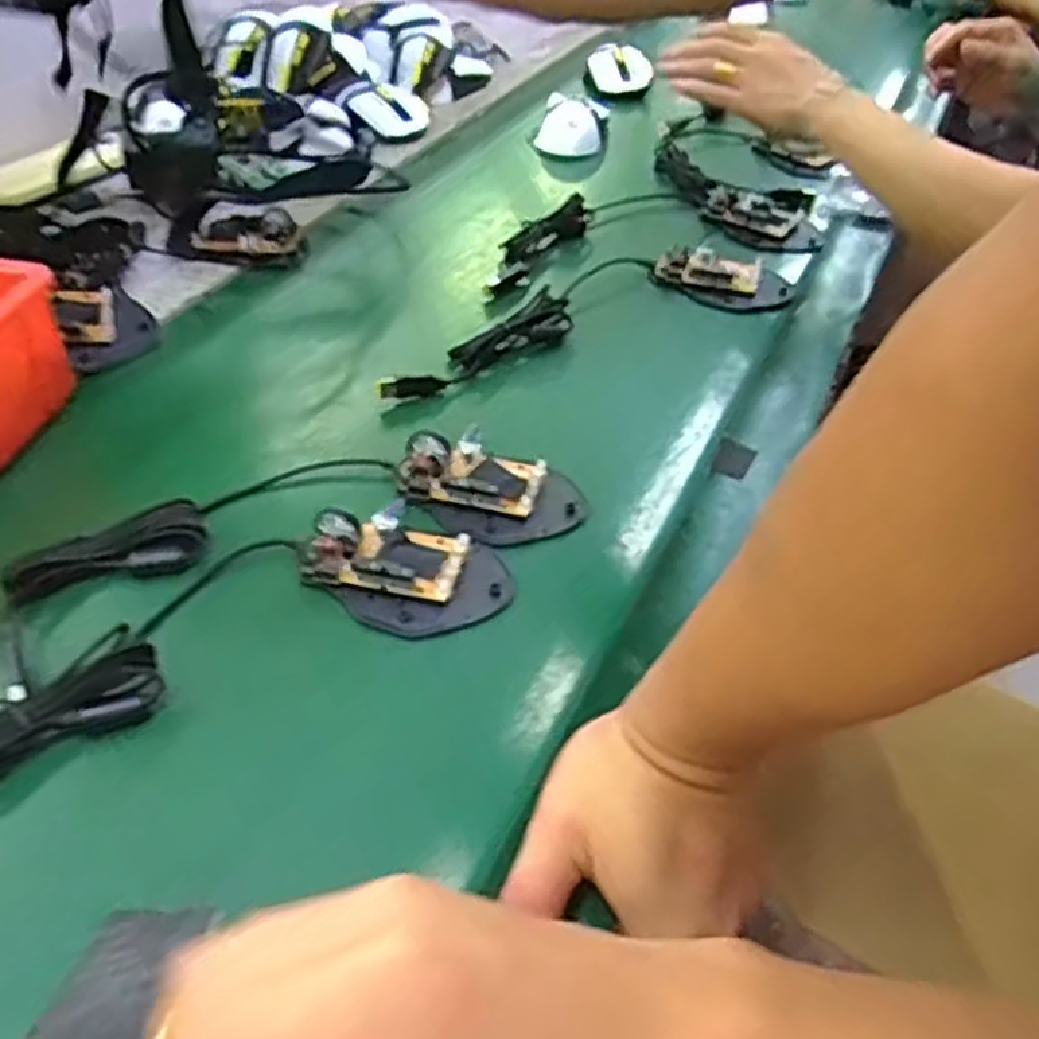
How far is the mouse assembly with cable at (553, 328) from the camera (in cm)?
71.8
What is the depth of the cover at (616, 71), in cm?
111.0
